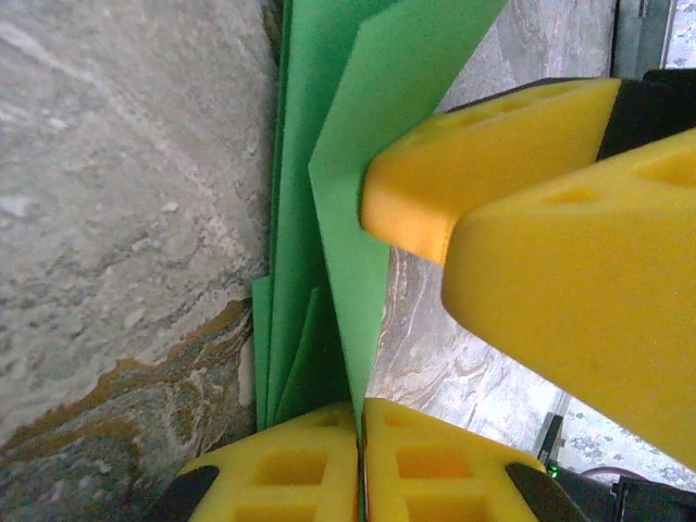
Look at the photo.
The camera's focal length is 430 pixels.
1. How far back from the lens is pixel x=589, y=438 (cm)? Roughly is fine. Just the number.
71
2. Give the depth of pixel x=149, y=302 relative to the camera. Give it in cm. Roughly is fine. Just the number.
6
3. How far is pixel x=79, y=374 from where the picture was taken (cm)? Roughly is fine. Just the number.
5
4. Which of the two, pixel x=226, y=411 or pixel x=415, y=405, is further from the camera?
pixel x=415, y=405
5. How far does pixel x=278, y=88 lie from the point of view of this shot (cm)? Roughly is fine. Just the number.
7
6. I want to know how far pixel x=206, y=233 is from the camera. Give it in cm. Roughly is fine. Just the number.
6
